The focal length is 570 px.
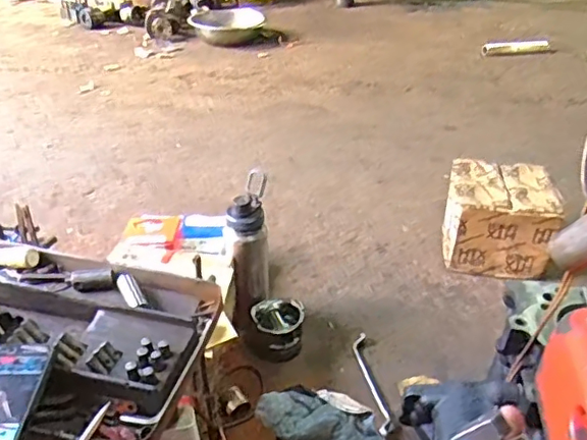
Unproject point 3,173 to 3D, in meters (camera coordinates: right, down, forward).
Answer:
(-0.803, -0.128, 1.591)

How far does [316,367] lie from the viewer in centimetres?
103.6

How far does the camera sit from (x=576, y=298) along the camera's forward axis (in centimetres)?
70.2

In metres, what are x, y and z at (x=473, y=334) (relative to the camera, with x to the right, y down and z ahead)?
(0.345, 0.220, 1.102)

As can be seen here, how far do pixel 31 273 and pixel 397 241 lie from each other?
88.8 cm

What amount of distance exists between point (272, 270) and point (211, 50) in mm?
1478

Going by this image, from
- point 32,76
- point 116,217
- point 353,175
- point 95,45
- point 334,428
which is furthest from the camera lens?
point 95,45

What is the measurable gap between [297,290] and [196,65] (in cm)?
140.0

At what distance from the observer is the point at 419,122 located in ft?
6.224

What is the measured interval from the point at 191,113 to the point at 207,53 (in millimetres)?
622

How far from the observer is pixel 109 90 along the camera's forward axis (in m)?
2.088

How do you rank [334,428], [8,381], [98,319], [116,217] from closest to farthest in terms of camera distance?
[8,381] → [98,319] → [334,428] → [116,217]

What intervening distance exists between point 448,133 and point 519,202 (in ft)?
2.325

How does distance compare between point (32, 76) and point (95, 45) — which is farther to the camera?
point (95, 45)

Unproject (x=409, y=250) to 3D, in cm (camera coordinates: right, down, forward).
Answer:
(26.5, 6.9, 131.8)

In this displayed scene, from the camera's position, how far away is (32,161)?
164.0 cm

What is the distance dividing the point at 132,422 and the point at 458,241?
0.885 metres

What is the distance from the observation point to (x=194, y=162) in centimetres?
165.0

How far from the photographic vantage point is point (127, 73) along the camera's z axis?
7.333 feet

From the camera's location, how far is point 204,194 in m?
1.498

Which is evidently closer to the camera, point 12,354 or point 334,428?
point 12,354

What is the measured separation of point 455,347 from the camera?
3.545 feet

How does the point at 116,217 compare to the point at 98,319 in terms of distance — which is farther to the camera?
the point at 116,217
